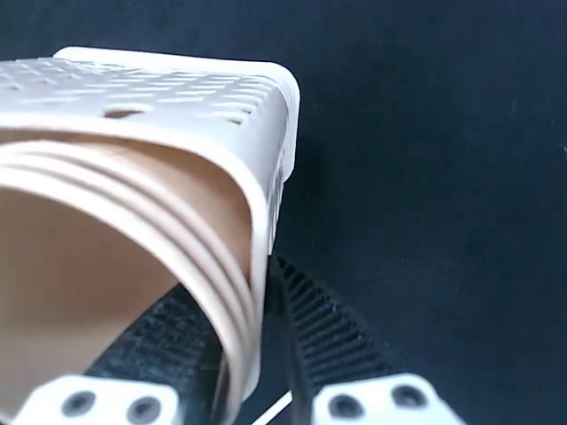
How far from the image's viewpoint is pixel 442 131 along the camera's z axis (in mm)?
278

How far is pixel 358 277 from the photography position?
0.920ft

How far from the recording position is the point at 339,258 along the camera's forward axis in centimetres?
27.9

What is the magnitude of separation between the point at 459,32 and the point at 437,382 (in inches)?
9.61

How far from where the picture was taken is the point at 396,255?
28.0 cm

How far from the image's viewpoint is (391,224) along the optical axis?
0.916 feet

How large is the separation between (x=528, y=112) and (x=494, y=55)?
4.6 cm

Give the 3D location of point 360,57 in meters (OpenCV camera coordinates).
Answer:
(0.055, -0.100, 0.272)

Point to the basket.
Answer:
(178,88)

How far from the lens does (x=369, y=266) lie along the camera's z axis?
0.919ft

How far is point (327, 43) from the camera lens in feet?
0.889

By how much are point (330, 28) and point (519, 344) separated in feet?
0.850

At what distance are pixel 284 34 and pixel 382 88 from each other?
7.5 centimetres

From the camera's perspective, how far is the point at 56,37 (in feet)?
0.868

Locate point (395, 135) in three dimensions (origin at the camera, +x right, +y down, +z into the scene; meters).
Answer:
(0.080, -0.049, 0.277)
